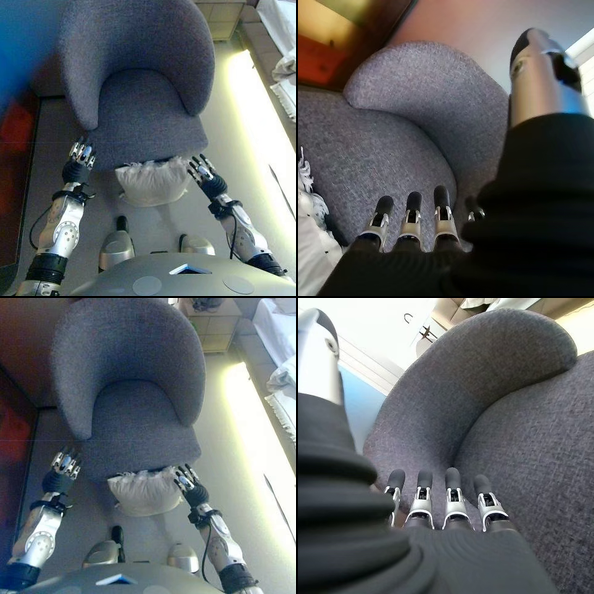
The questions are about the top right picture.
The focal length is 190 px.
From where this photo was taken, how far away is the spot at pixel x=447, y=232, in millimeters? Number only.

111

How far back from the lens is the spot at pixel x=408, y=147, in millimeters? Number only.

697

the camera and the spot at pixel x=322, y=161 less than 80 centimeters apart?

yes

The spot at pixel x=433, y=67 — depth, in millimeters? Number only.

742

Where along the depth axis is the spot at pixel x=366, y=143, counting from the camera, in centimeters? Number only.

53.1

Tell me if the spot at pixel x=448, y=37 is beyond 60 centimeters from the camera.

yes

